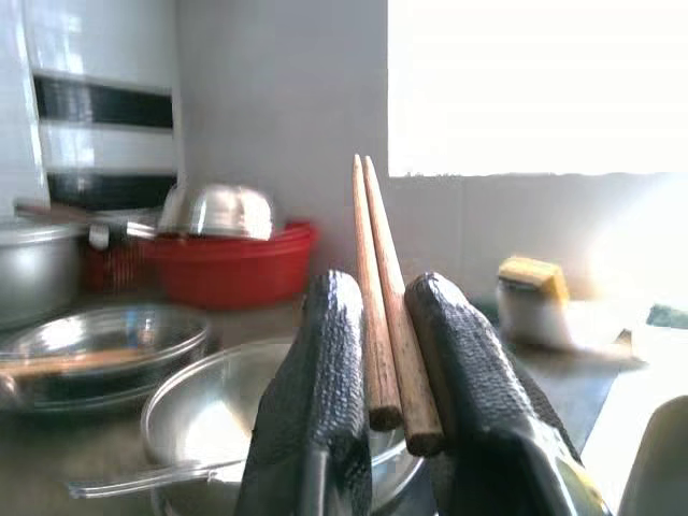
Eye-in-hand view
- The point at (333, 295) and the point at (211, 369): which of them is farther from the lens? Return JSON.
- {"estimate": "point at (211, 369)"}
- The point at (404, 324) and the point at (452, 209): which of them is farther from the lens? Return JSON.
- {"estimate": "point at (452, 209)"}
- The point at (206, 28) and the point at (606, 254): which of them is farther from the lens? Return JSON.
- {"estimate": "point at (206, 28)"}
- Find the depth of the point at (521, 350). Use inches. Return JSON.
- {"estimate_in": 19.0}
- What is the true 3D distance from the point at (211, 369) to the point at (333, 295)? Use inches. Return JSON.
- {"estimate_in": 8.9}
- How far is it from the point at (206, 28) over to the point at (404, 324)? Use inches. Return JSON.
- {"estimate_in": 41.1}
